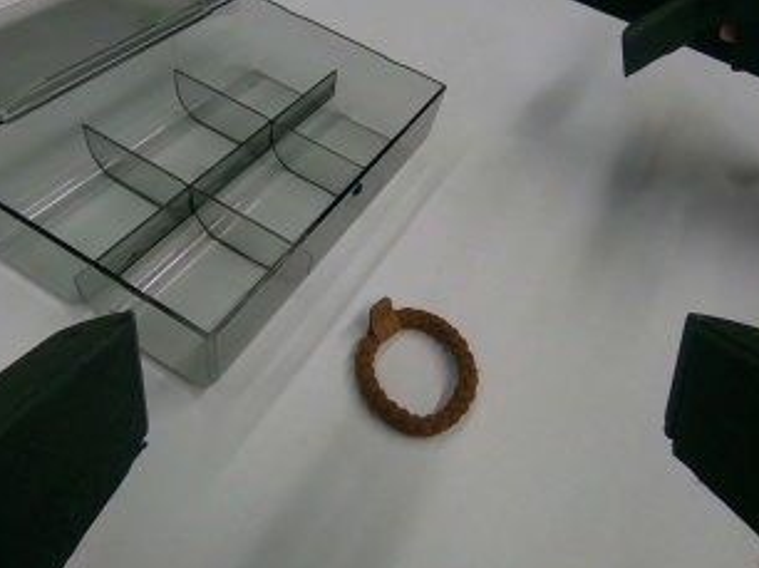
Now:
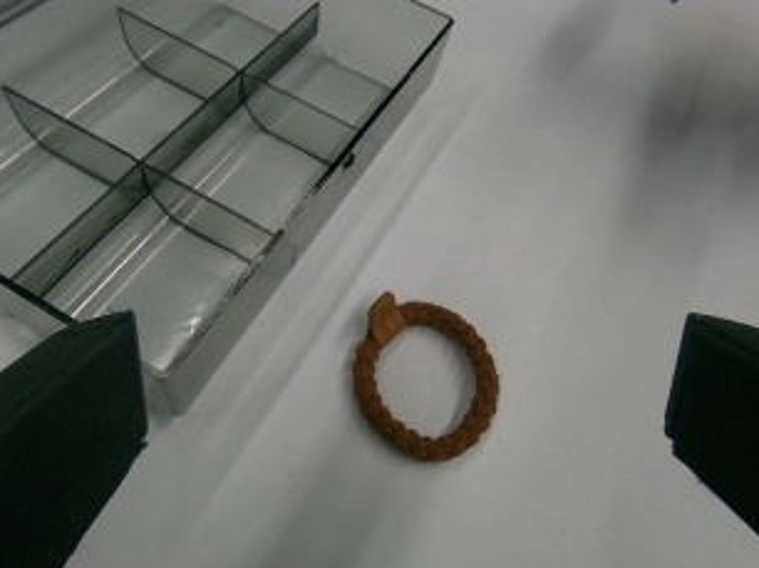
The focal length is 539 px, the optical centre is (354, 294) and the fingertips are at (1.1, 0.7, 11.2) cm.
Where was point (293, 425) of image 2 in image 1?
[304, 401]
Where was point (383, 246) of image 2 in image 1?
[383, 265]
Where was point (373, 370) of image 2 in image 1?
[372, 359]
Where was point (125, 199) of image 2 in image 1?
[172, 217]
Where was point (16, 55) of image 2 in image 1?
[93, 103]
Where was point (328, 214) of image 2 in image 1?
[338, 236]
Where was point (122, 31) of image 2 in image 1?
[176, 87]
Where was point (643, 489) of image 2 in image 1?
[603, 471]
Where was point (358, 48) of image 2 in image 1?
[366, 107]
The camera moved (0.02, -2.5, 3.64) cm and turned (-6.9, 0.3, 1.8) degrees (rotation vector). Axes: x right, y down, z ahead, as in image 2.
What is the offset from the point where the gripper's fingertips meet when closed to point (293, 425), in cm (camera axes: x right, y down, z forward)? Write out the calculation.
Match in image 1: (304, 401)
Lens distortion: small
Corrected for the turn = (304, 401) rotated by (6.9, -0.3, -1.8) degrees = (304, 336)
Shift in y = 336 - 425 = -89 px
Pixels from centre = 336 - 294 = 42 px
Depth = (focal length · move down - pixels from centre · move ahead) / shift = (539 · (-2.5) - 42 · 3.64) / (-89) = (-1347.5 - 152.88) / (-89) = -1500.38 / (-89) = 16.9 cm
Right of the camera = (x - centre x) · depth / focal length = (293 - 354) · 16.9 / 539 = -1.9 cm
Down from the camera = (y - centre y) · depth / focal length = (425 - 294) · 16.9 / 539 = 4.1 cm
From the fingertips = (right, down, depth) - fingertips = (-1.9, 4.1, 16.9) - (1.1, 0.7, 11.2) = (-3.0, 3.4, 5.7) cm
Between the fingers? no
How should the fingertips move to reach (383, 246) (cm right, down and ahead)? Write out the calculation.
Match in image 1: (383, 265)
Lens distortion: small
Corrected for the turn = (383, 265) rotated by (6.9, -0.3, -1.8) degrees = (379, 198)
Shift in y = 198 - 246 = -48 px
Pixels from centre = 198 - 294 = -96 px
Depth = (focal length · move down - pixels from centre · move ahead) / shift = (539 · (-2.5) - (-96) · 3.64) / (-48) = (-1347.5 - (-349.44)) / (-48) = -998.06 / (-48) = 20.8 cm
Right of the camera = (x - centre x) · depth / focal length = (383 - 354) · 20.8 / 539 = 1.1 cm
Down from the camera = (y - centre y) · depth / focal length = (246 - 294) · 20.8 / 539 = -1.9 cm
From the fingertips = (right, down, depth) - fingertips = (1.1, -1.9, 20.8) - (1.1, 0.7, 11.2) = (0.0, -2.6, 9.6) cm
Between the fingers? no
